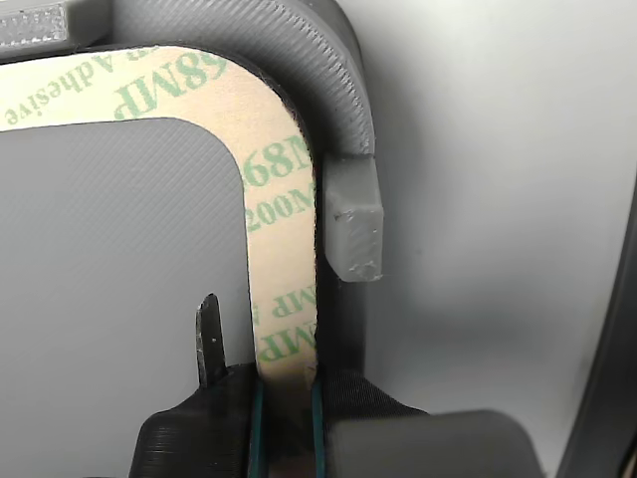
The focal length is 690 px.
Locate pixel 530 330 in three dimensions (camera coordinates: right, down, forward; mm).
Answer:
(60, 23, 197)

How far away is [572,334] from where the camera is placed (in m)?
0.198

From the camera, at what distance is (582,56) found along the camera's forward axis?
15.5cm

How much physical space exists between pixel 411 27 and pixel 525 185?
5.2cm

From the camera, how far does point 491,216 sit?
178 mm

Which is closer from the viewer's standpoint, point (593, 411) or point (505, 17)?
point (505, 17)

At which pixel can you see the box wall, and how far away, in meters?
(349, 110), 0.118 meters

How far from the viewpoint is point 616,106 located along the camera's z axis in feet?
0.531

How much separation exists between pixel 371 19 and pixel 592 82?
0.059 m

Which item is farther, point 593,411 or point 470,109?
point 593,411

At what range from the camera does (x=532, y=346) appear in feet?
0.657

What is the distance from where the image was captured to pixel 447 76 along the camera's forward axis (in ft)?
0.522

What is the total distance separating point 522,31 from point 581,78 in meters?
0.020

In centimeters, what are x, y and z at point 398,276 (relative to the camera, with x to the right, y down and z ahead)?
(1.9, 0.6, 18.7)

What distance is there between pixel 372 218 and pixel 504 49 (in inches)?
3.00

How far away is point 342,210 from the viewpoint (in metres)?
0.104

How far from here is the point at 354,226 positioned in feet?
0.344
